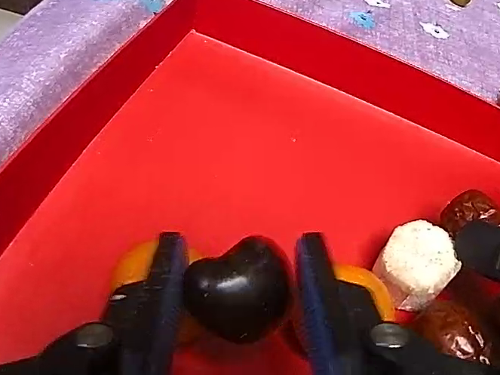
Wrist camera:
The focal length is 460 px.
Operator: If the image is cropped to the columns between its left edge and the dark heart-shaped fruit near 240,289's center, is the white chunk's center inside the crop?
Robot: no
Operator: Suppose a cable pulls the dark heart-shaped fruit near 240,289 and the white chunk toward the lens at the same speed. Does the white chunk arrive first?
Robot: no
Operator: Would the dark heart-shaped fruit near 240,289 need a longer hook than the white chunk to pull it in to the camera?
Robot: no
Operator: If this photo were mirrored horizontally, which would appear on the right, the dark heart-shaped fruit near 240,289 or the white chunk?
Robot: the dark heart-shaped fruit
